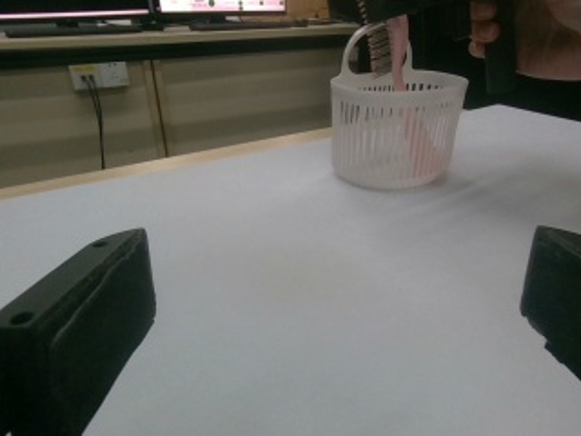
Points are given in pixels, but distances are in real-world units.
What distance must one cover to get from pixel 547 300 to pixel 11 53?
145.6 centimetres

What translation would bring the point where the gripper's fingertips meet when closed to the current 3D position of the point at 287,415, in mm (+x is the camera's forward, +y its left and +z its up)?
(65, 13, -82)

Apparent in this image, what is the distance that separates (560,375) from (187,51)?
56.80 inches

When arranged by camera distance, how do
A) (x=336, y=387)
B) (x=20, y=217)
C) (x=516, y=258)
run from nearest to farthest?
(x=336, y=387) < (x=516, y=258) < (x=20, y=217)

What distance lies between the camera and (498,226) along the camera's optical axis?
1.054 ft

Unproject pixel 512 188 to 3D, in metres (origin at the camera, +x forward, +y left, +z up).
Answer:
(0.386, -0.221, 0.030)

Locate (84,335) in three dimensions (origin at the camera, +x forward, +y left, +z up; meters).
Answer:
(0.066, 0.034, -0.020)

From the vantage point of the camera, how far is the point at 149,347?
0.700ft

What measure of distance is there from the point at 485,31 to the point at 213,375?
1.055 feet

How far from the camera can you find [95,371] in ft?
0.227

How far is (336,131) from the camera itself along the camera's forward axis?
1.271ft

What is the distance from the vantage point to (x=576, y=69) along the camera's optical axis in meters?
0.298

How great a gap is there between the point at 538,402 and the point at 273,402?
124 millimetres

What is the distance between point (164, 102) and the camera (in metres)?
1.452

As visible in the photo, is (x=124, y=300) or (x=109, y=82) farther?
(x=109, y=82)

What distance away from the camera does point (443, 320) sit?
0.747 ft

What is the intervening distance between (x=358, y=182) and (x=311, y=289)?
0.165 m

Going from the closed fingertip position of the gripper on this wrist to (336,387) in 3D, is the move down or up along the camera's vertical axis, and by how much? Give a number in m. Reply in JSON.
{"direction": "down", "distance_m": 0.075}

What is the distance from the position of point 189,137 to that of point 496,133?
4.092ft

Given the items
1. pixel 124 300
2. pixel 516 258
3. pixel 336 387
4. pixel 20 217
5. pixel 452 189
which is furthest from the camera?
pixel 452 189

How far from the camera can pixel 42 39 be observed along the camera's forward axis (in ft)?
3.967

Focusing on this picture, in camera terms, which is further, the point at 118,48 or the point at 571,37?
the point at 118,48

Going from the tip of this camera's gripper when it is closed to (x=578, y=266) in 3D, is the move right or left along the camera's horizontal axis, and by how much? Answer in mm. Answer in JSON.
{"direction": "right", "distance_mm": 47}

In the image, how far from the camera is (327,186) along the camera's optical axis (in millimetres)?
392

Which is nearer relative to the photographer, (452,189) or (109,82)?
(452,189)

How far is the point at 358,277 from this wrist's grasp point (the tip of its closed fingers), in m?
0.159

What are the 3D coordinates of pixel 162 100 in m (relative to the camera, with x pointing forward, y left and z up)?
(1.447, 0.467, 0.429)
